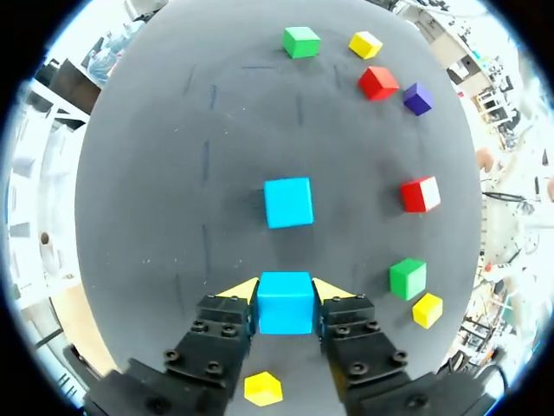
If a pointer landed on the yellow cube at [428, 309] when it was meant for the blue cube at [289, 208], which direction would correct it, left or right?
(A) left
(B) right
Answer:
(A) left
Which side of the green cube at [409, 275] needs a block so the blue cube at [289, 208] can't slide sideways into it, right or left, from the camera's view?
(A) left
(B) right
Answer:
(A) left
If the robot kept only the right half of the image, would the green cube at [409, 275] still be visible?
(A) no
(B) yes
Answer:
(B) yes
